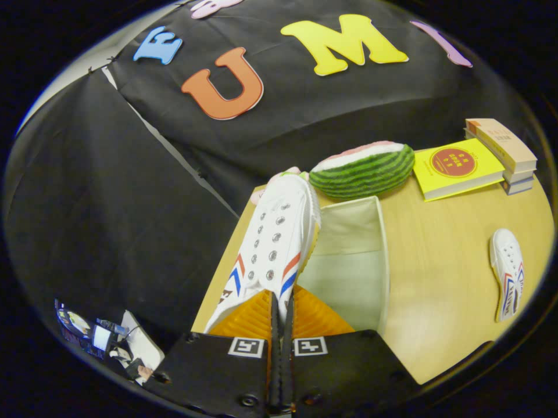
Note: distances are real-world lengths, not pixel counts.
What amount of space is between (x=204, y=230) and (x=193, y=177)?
32.4 centimetres

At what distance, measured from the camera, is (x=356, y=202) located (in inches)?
10.61

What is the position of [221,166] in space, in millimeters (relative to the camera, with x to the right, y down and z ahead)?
(-277, -235, 848)

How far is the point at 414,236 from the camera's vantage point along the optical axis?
326 mm

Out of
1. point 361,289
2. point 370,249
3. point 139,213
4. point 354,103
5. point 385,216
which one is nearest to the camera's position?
point 361,289

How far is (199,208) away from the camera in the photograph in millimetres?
920

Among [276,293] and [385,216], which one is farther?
[385,216]

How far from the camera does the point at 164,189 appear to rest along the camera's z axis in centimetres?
77.7

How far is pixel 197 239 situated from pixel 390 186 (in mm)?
920

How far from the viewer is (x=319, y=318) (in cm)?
8.9

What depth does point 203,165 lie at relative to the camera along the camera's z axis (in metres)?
0.86

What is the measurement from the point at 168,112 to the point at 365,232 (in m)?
0.92

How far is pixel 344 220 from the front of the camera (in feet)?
1.01

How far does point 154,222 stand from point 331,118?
35.98 inches

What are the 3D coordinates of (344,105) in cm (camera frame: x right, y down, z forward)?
(22.0, -40.6, 51.4)

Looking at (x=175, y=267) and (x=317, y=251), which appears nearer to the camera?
(x=317, y=251)

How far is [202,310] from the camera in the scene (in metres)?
0.48

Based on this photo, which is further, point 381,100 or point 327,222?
point 381,100

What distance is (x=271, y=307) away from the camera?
0.344 ft

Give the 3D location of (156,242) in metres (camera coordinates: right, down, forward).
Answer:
(-0.601, 0.189, 0.761)

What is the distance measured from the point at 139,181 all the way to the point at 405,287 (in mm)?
1028

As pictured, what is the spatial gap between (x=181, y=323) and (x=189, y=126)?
50.45 inches

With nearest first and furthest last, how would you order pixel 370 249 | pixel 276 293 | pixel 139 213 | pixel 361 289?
pixel 276 293
pixel 361 289
pixel 370 249
pixel 139 213
